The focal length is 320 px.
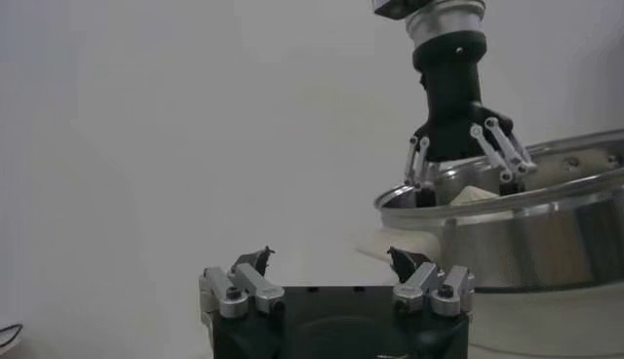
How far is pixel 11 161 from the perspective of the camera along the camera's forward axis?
50.8 cm

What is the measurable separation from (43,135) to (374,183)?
59.2cm

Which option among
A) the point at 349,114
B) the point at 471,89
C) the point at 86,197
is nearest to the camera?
the point at 471,89

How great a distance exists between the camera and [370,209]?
663 millimetres

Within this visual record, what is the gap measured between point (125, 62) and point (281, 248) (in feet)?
1.404

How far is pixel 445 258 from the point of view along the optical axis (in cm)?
25.6

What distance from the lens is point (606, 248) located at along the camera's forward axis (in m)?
0.205

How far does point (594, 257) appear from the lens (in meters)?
0.208

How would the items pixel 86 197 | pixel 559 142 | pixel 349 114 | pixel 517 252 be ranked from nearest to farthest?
pixel 517 252
pixel 559 142
pixel 86 197
pixel 349 114

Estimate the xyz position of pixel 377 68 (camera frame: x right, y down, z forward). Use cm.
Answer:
(13.4, -23.3, 66.7)

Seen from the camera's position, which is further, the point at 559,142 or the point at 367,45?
the point at 367,45

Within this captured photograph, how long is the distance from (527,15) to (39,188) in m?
1.090

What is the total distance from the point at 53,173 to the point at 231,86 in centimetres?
32.9

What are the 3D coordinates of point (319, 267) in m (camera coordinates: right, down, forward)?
(0.011, 0.171, 0.634)

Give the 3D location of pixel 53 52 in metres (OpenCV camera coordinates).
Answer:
(-0.426, -0.210, 0.519)

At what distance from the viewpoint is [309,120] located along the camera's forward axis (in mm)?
629

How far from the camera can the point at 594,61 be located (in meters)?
0.837

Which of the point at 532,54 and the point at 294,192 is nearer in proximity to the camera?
the point at 294,192

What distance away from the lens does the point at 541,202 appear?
0.703ft

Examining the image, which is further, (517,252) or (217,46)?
(217,46)

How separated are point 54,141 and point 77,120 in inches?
1.97

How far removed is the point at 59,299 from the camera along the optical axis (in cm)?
52.8

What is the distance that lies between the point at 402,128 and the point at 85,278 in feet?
2.141
